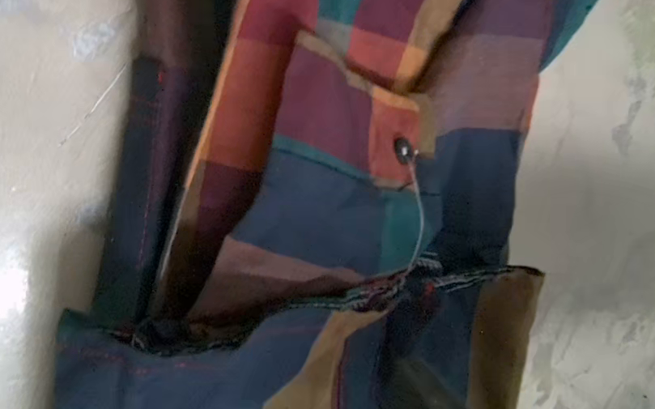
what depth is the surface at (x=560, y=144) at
The camera is 17 inches from the surface at (x=560, y=144).
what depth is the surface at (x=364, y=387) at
The camera is 12 inches from the surface at (x=364, y=387).
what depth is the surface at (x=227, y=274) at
The camera is 9 inches from the surface at (x=227, y=274).
